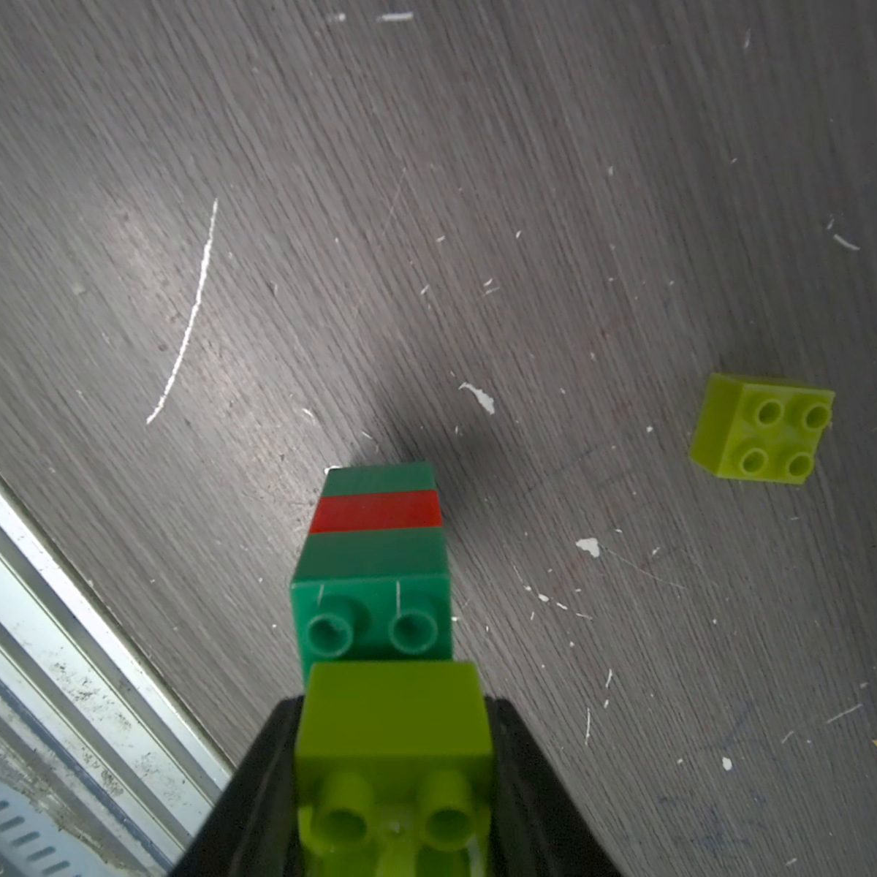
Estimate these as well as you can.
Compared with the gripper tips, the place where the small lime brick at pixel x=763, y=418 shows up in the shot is higher.
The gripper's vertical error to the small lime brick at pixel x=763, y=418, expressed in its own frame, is 2.2 centimetres up.
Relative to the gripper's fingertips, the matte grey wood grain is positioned 13.0 centimetres left, 9.5 centimetres up and 11.5 centimetres forward.
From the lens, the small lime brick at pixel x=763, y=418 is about 16.2 centimetres away.
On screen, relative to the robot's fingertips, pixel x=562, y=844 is lower.
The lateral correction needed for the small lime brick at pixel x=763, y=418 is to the right.
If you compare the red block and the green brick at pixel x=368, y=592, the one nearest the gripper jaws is the green brick.
